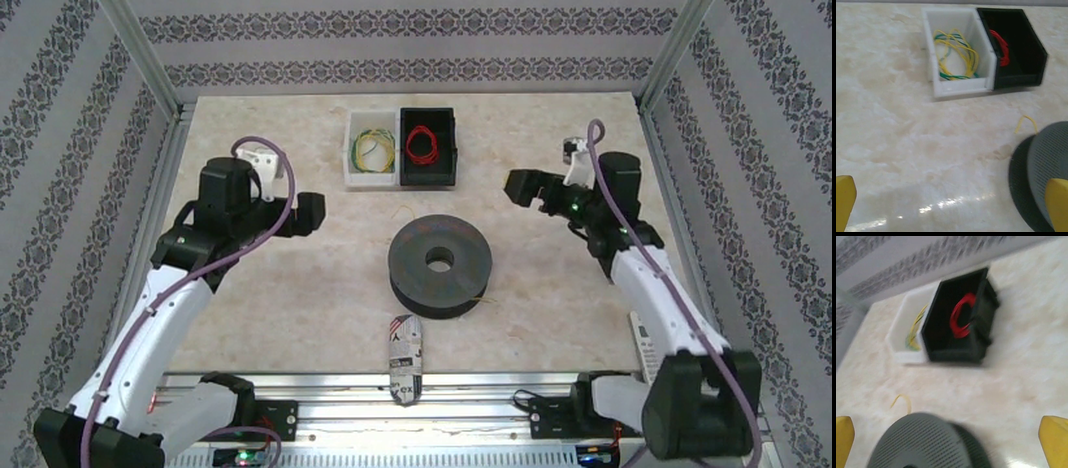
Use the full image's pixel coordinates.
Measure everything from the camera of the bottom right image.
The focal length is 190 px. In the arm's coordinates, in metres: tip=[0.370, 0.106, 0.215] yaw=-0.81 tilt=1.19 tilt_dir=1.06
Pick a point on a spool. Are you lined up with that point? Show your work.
Spool: pixel (931, 439)
Going straight down, the gripper lands at: (1045, 465)
Error right in the picture ~ -0.122 m
Error up in the picture ~ 0.033 m
Picture right, in the arm's axes = (cos(yaw), sin(yaw)) = (cos(-0.81), sin(-0.81)) = (0.689, -0.724)
Picture up, in the arm's axes = (-sin(yaw), cos(yaw)) = (0.724, 0.689)
Move = error right * picture right + error up * picture up = -0.122 * (0.689, -0.724) + 0.033 * (0.724, 0.689) = (-0.060, 0.111) m
Goal = tip + move = (0.370, 0.106) + (-0.060, 0.111) = (0.310, 0.217) m
Distance to move = sqrt((-0.060)**2 + 0.111**2) = 0.126 m
Lined up (within 0.02 m)? 0.126 >= 0.02, so no
